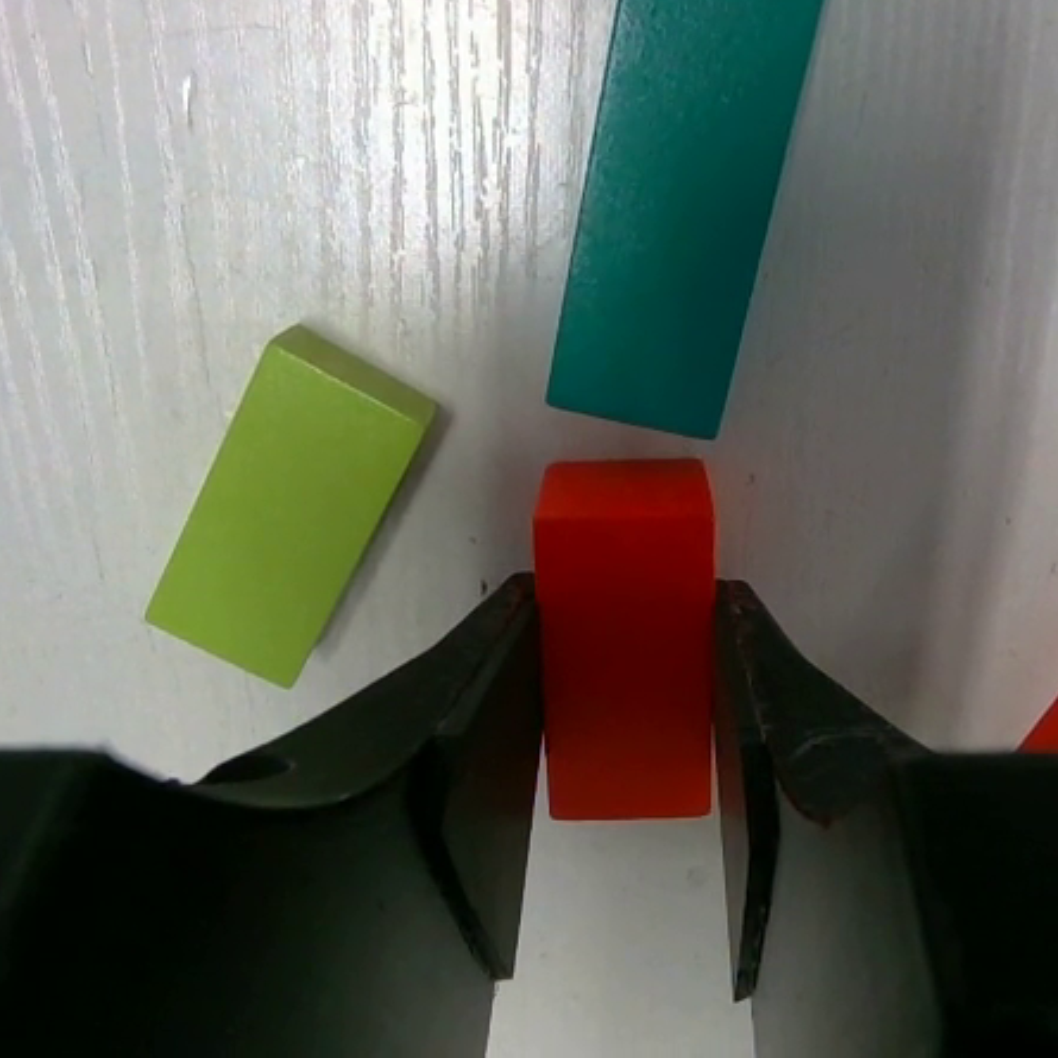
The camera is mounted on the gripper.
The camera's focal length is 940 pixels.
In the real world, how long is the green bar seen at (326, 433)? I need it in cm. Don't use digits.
Five centimetres.
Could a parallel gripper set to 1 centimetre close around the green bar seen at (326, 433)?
Nope.
